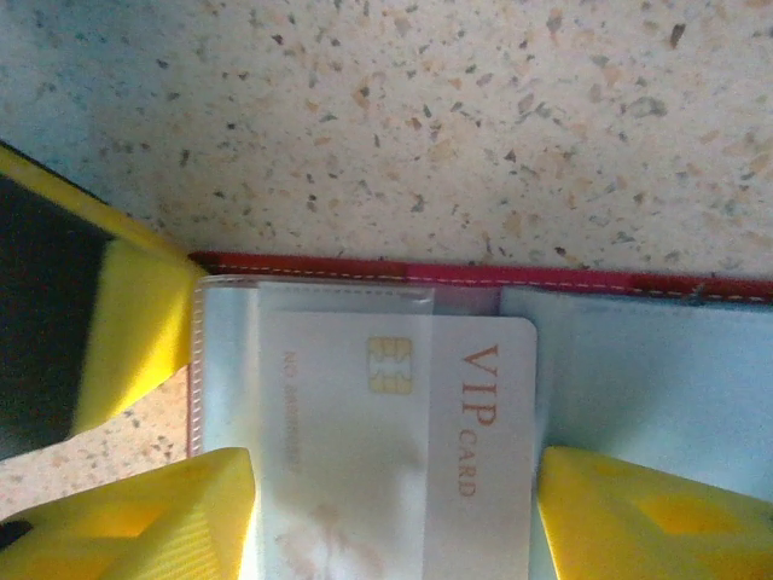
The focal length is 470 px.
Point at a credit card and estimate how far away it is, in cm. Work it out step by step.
Location: (399, 459)
Endpoints: (260, 444), (532, 452)
Apparent size = sqrt((532 - 260)**2 + (452 - 444)**2) = 272 px
Actual size ~ 5.6 cm
Distance = focal length * actual size / apparent size = 470 * 5.6 / 272 = 9.7 cm
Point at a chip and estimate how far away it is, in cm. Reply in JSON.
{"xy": [390, 364], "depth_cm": 9.4}
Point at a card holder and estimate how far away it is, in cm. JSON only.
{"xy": [483, 274], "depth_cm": 9.6}
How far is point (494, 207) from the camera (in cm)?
9.3
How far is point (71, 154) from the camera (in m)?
0.124
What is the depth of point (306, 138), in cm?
10.3
